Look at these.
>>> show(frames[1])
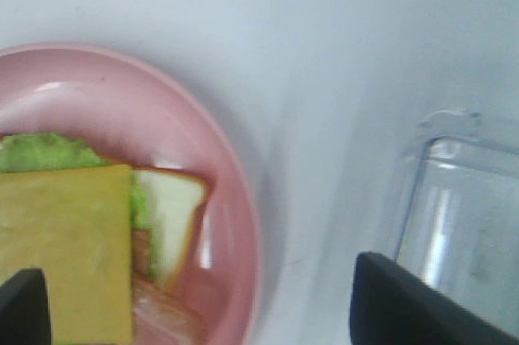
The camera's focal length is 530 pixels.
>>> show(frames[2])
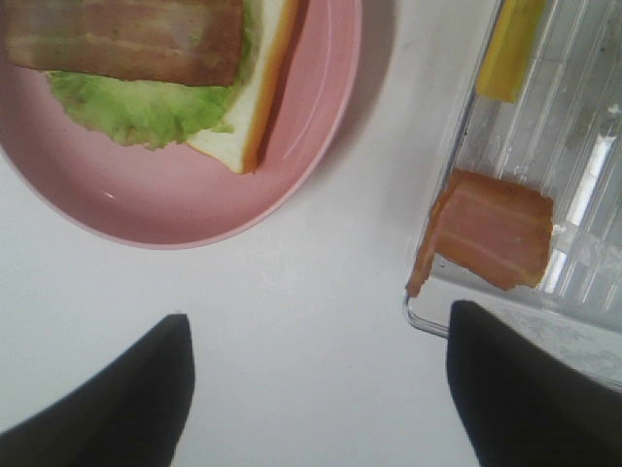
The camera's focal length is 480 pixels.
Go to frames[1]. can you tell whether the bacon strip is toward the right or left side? left
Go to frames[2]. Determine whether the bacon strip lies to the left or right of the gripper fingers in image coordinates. right
